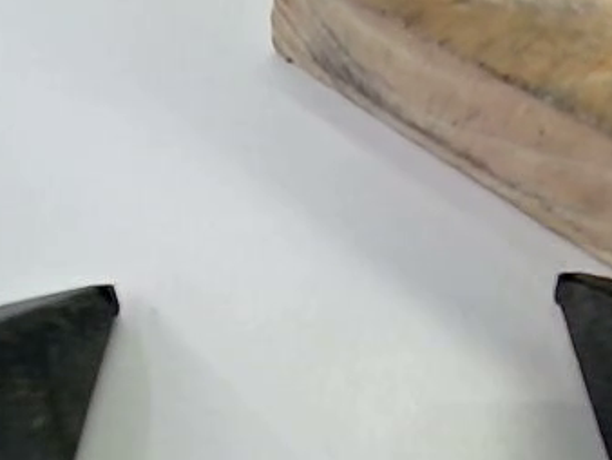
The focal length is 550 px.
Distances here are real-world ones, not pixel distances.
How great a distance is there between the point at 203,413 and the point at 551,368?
64 millimetres

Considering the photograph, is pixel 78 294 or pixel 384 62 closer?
pixel 78 294

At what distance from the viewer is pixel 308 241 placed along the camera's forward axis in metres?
0.12

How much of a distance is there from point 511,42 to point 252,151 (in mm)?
62

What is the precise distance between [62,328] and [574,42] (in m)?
0.11

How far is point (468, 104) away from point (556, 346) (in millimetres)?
54

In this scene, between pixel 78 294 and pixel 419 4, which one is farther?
pixel 419 4

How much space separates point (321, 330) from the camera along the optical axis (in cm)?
10.4

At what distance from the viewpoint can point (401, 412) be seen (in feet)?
0.31

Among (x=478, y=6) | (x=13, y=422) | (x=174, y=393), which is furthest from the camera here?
(x=478, y=6)

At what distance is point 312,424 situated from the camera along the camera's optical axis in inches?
3.59

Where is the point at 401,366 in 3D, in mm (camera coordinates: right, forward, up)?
(18, 99, -25)

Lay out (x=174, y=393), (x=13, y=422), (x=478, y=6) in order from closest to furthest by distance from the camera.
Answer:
(x=13, y=422)
(x=174, y=393)
(x=478, y=6)

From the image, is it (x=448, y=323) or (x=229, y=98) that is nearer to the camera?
(x=448, y=323)

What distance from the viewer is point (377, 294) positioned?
0.11 metres

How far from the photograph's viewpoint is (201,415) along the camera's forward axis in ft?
0.30

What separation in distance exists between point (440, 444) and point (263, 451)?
0.03 m

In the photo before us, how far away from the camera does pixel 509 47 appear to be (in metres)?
0.12

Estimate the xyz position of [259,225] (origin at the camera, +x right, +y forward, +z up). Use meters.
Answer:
(-0.010, 0.120, 0.001)

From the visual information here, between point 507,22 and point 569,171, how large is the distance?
3.9cm

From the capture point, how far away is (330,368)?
0.323ft

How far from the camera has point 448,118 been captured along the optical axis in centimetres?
12.6

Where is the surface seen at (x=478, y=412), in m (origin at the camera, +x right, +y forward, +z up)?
(0.030, 0.094, -0.032)
